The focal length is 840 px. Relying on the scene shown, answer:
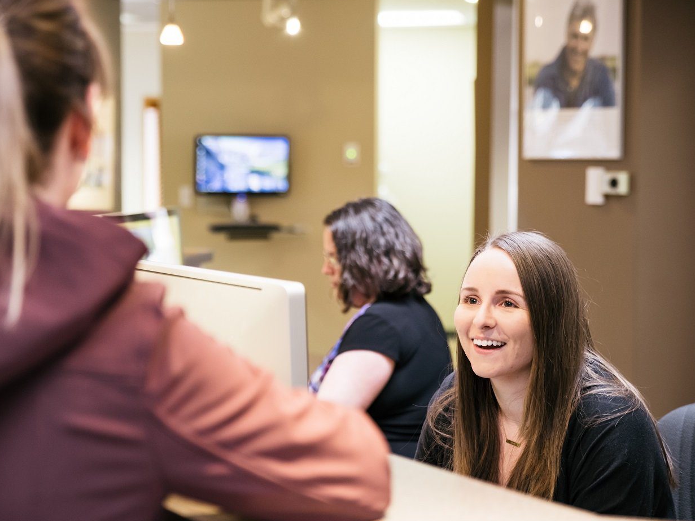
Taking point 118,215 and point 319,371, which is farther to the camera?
point 118,215

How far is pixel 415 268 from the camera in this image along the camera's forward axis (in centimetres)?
251

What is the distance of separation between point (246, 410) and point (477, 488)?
333mm

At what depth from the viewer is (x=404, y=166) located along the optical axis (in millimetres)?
7561

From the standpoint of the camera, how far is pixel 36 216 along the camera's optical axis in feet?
2.02

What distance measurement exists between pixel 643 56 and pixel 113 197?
14.9 ft

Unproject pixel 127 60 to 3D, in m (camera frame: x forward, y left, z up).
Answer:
(8.93, 2.36, 2.14)

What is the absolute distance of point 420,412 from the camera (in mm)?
2207

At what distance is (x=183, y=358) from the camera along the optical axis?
643mm

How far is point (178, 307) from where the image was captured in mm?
694

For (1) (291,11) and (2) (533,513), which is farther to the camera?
(1) (291,11)

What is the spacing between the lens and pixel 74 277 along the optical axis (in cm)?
60

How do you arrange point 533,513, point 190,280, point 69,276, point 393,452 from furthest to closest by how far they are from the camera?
point 393,452, point 190,280, point 533,513, point 69,276

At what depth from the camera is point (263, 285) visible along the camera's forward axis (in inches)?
44.2

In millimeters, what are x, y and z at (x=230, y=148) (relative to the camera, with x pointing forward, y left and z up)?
(6408, 900, 857)

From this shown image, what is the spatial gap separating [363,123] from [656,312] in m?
3.33

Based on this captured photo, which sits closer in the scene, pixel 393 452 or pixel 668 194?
pixel 393 452

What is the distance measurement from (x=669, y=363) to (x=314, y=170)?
138 inches

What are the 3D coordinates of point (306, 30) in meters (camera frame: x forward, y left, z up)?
(6.35, 0.31, 1.74)

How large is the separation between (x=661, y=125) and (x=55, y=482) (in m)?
3.26

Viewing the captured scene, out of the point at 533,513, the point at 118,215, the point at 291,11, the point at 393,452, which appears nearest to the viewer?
the point at 533,513

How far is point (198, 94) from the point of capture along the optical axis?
6494 mm

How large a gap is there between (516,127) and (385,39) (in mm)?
4029
